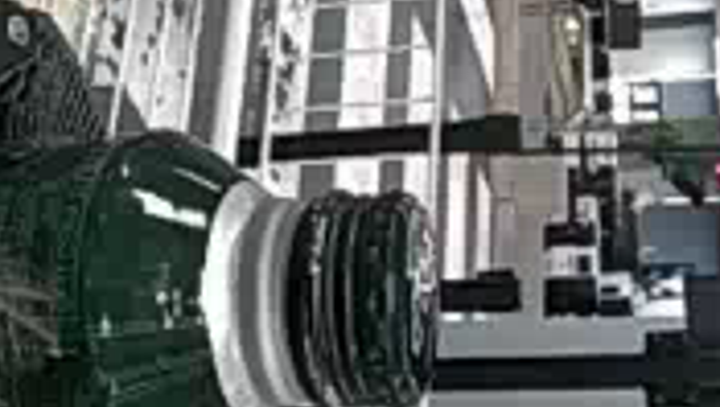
I need to know if the surface at (578,256) is closer than 4 metres to the camera.
Answer: no
Range to the surface at (648,380), in m? No need to be exact. Use a full sentence.
Answer: The camera is separated from the surface at (648,380) by 1.2 metres.
Give me the range from the camera to the surface at (676,404). Measure in m. No need to be exact. Use a full sentence.
Answer: By my estimate, the surface at (676,404) is 1.2 metres from the camera.
Estimate depth: the surface at (491,141). Measure in m. No need to be exact. Use a full sentence.
Answer: The surface at (491,141) appears at a camera distance of 1.6 metres.
